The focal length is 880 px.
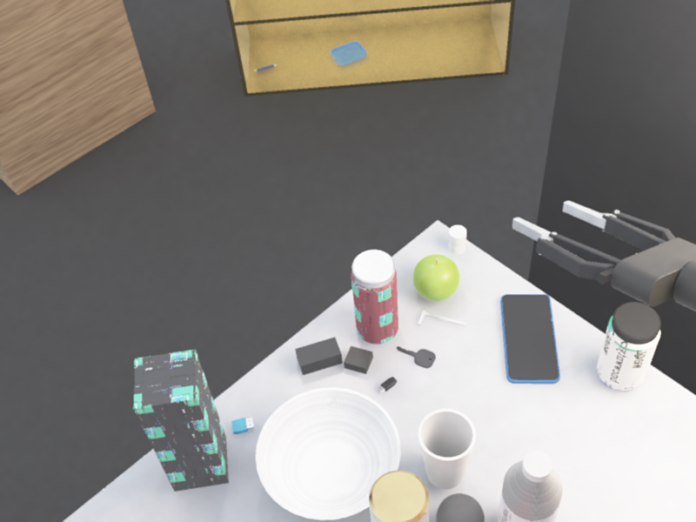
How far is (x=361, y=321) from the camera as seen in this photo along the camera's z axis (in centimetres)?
120.7

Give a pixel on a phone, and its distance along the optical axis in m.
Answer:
(529, 339), 1.221 m

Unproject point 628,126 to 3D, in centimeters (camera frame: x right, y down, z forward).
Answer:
(44.1, -21.1, 138.8)

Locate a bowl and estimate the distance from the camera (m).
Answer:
(326,452), 1.136 m

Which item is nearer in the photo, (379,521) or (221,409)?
(379,521)

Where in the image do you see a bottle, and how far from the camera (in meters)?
(531, 491), 0.934 meters

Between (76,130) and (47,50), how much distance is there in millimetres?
302

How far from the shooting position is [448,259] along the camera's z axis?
4.123 ft

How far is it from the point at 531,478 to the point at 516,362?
11.56 inches

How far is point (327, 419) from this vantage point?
1151mm

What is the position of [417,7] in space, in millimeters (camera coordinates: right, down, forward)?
(213, -780, 2717)

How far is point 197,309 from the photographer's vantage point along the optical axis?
2393 mm

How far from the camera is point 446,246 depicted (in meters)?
1.348

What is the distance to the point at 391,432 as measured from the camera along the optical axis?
110.2cm

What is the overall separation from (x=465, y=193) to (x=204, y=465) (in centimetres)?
167.2

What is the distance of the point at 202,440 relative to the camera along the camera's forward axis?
1.031 m

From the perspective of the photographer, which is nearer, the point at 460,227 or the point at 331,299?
the point at 460,227

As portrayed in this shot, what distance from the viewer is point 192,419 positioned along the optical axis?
3.258 feet

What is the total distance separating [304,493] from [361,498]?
0.241 feet

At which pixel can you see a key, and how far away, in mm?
(420,357), 1220 mm

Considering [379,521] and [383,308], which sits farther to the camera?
[383,308]
